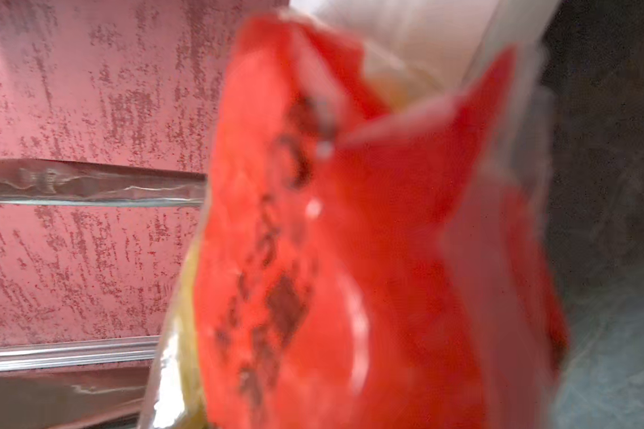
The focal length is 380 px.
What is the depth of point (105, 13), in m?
0.38
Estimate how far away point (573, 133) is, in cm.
13.7
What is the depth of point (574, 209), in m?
0.14
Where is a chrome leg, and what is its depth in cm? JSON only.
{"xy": [20, 181], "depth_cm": 26.6}
